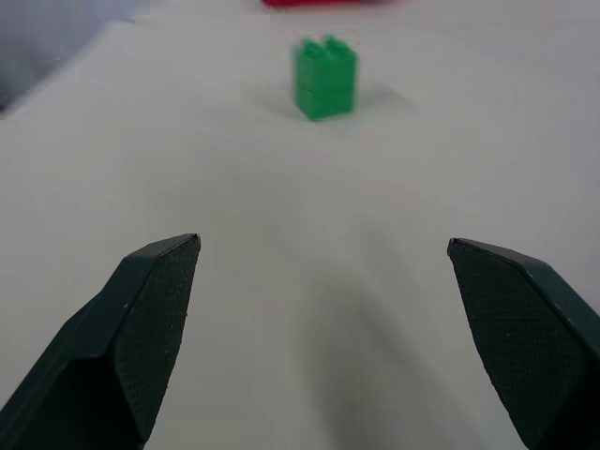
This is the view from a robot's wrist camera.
Is the green cube small enough across to fit a 78 mm opening? Reply YES or NO.
Answer: YES
